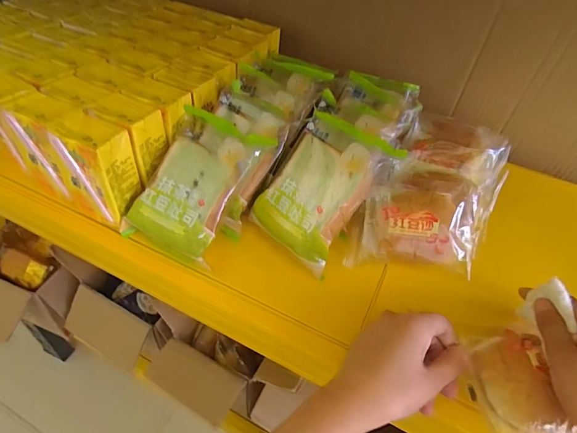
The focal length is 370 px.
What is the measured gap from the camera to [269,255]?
1.320 feet

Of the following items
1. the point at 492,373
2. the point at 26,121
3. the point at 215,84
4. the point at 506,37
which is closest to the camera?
the point at 492,373

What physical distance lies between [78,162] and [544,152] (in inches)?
24.27

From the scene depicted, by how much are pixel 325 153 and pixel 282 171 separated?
0.166ft

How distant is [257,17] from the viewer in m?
0.643

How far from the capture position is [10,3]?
526 millimetres

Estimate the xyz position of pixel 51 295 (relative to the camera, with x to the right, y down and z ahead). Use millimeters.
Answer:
(-373, 124, 570)

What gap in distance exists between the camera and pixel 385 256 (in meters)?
0.378

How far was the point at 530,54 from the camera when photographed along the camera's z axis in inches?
19.03

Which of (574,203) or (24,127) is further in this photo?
(574,203)

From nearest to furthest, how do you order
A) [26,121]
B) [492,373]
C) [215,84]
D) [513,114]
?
[492,373] < [26,121] < [215,84] < [513,114]

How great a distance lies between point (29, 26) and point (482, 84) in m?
0.630

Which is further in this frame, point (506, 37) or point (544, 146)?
point (544, 146)

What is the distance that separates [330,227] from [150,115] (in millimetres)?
212

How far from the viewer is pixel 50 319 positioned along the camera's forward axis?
1.938 feet

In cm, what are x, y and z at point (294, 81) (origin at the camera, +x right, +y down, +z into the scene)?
(0.7, -16.7, 45.9)

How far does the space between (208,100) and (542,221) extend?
0.530 m

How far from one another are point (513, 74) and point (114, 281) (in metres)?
0.675

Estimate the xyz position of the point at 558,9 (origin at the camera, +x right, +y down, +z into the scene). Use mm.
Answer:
(313, -241, 442)

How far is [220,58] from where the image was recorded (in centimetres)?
46.8

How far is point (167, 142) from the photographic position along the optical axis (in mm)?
401

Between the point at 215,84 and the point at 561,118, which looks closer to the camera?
the point at 215,84

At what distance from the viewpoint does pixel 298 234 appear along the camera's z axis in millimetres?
371
